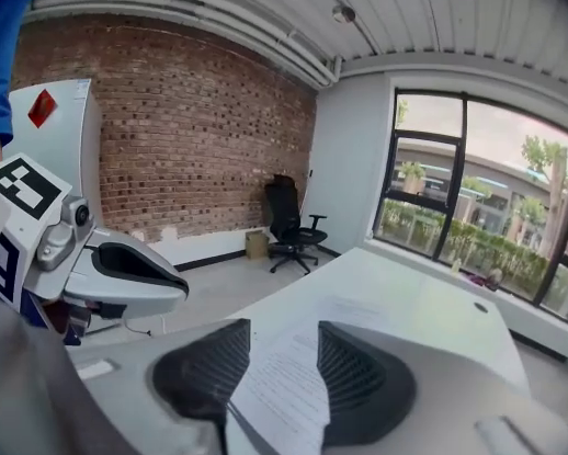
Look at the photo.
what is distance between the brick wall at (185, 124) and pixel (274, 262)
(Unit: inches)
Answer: 70.5 in
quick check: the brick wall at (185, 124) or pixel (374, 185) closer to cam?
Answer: the brick wall at (185, 124)
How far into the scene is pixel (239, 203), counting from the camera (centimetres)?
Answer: 194.7 cm
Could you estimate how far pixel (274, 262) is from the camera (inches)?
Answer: 81.0 in
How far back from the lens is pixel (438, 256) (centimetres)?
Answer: 159.3 cm
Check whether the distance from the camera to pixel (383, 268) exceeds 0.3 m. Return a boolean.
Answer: true
